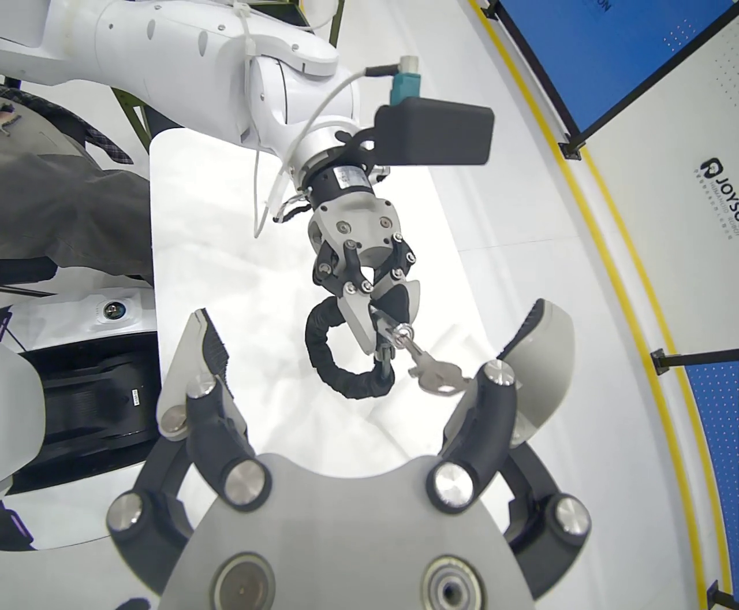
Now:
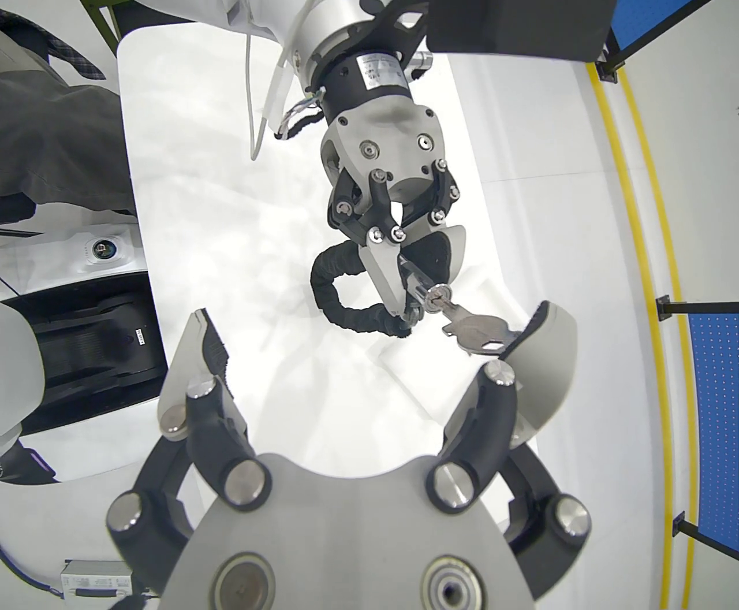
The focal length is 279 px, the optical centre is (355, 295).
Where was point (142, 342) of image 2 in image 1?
[137, 402]
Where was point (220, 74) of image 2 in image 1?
[236, 166]
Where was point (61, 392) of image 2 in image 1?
[50, 452]
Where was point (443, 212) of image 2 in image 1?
[402, 271]
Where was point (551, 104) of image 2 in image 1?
[522, 181]
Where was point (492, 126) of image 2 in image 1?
[472, 201]
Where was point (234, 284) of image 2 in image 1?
[234, 341]
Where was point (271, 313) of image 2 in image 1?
[266, 368]
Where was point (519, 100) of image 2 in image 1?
[494, 179]
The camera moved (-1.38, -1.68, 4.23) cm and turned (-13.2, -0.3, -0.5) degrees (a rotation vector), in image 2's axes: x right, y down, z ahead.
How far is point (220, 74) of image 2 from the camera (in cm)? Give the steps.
Match in image 1: (236, 166)
Lens distortion: too large to triangulate
Estimated depth ≈ 43.6 cm
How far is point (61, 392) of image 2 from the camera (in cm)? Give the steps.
Match in image 1: (50, 452)
Lens distortion: too large to triangulate
Estimated depth ≈ 60.0 cm
